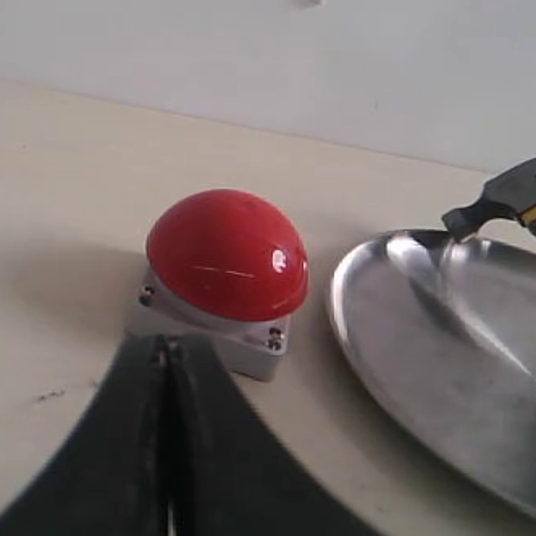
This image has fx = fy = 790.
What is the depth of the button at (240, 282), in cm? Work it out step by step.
Real size ≈ 7.9 cm
Edge pixels: (145, 250), (303, 304)
Apparent size = √((303 - 145)² + (304 - 250)²) = 167 px
Depth = focal length · real size / apparent size = 790 · 7.9 / 167 = 37.4 cm
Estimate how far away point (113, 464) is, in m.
0.081
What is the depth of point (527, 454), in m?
0.400
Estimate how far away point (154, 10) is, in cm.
63.3
